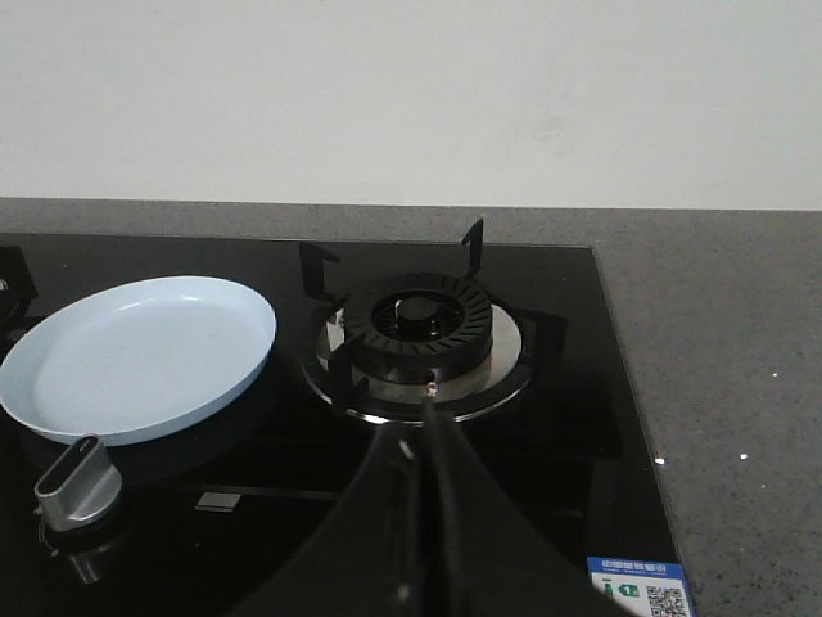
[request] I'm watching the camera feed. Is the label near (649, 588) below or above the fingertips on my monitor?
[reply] below
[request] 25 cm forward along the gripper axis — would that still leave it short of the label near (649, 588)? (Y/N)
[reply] N
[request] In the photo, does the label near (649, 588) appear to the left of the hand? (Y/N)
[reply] N
